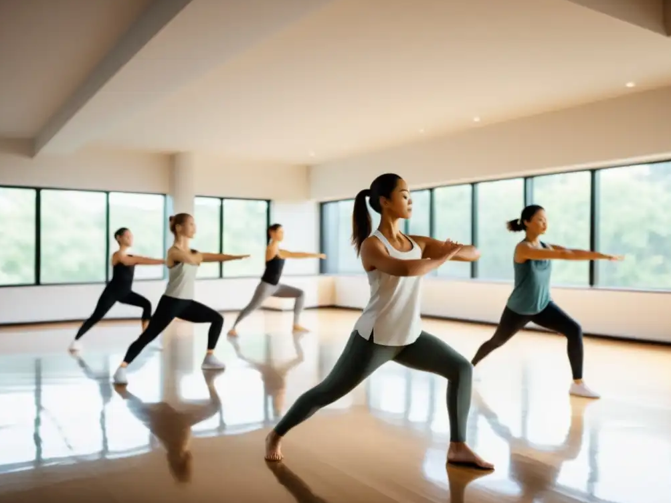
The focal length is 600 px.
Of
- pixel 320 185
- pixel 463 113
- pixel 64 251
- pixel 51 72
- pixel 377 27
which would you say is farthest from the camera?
pixel 320 185

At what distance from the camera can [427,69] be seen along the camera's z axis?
5166 millimetres

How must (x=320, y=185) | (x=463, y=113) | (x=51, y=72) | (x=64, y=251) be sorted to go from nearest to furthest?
(x=51, y=72)
(x=463, y=113)
(x=64, y=251)
(x=320, y=185)

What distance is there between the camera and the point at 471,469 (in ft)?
8.18

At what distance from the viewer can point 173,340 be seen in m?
6.54

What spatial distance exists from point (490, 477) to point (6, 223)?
25.9 ft

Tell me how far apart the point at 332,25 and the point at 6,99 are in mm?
3805

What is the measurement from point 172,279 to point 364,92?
277 cm

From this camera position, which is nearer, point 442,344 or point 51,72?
point 442,344

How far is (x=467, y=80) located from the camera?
5516mm

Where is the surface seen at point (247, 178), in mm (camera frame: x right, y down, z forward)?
(-1478, -1236, 10074)

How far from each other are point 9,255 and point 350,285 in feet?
16.9

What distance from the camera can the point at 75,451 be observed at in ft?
9.03

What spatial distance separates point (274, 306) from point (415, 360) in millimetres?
7753

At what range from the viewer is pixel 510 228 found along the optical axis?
4102mm

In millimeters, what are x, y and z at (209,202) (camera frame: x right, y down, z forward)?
(-2072, -810, 9842)

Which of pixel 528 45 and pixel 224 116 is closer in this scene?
pixel 528 45

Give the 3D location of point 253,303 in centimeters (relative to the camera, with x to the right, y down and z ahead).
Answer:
(-93, 59, 678)

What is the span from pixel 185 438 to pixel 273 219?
25.1ft

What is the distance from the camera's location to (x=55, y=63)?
4870mm

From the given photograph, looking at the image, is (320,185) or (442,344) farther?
(320,185)

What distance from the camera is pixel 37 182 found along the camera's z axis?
831 centimetres

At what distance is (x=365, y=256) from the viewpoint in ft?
7.59
